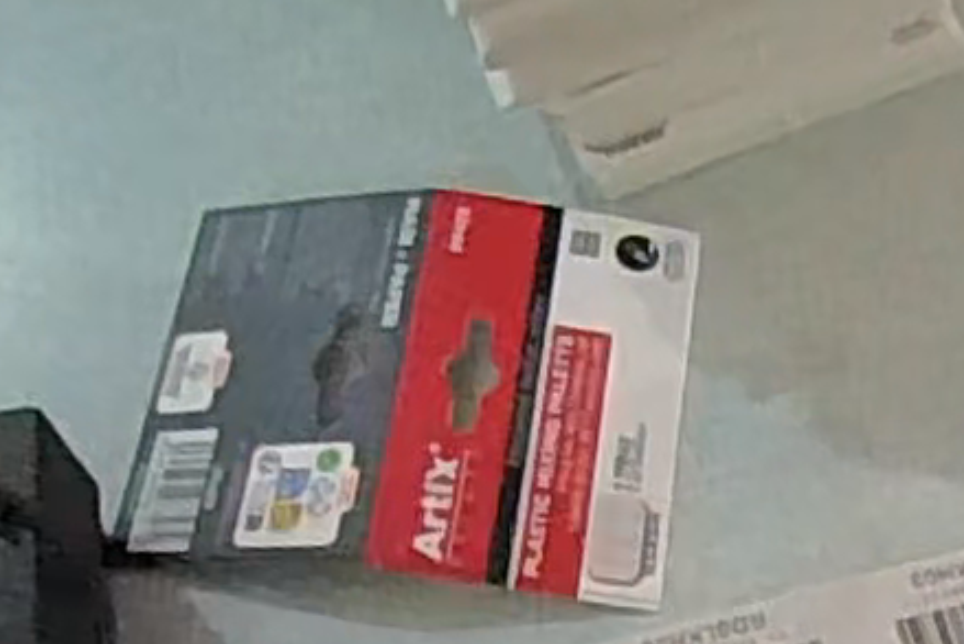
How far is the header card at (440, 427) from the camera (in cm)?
37.0
